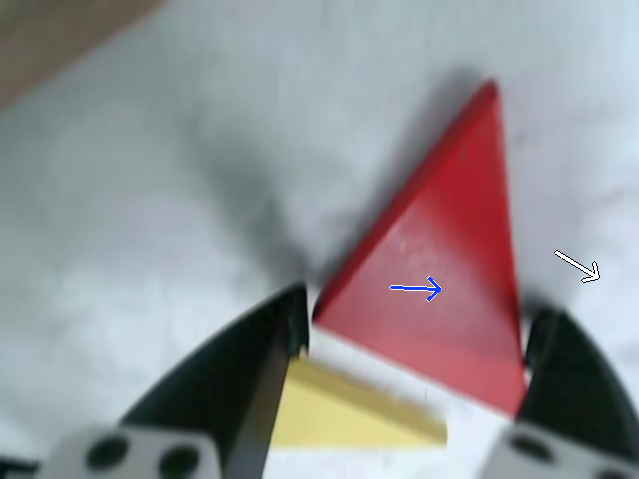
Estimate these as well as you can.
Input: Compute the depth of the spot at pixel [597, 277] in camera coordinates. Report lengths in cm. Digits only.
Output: 9.4
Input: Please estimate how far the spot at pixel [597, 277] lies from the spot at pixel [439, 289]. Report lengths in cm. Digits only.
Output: 3.3
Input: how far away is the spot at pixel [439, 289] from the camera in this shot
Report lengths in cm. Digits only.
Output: 9.4
